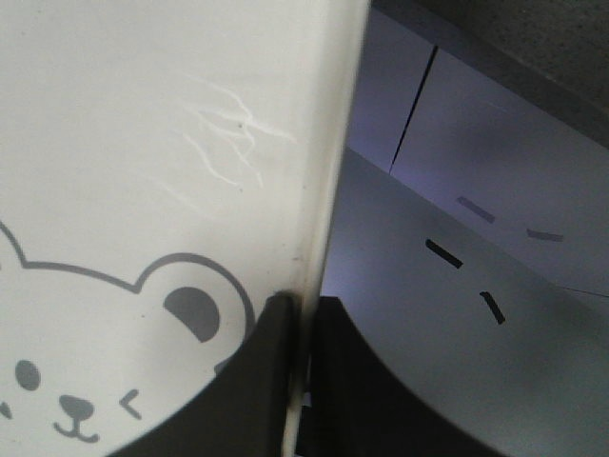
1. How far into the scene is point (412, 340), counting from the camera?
Close to 112.9 cm.
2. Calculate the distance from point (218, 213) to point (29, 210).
Looks like 5.9 cm.
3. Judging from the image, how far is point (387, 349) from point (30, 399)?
Estimated: 106.1 cm.
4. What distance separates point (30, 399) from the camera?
It's about 15.2 cm away.
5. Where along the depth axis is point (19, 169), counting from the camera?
It's about 14.0 cm away.
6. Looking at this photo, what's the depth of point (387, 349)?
Around 113.5 cm.
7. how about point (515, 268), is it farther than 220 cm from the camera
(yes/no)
no
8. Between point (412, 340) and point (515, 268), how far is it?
Approximately 29.3 cm.
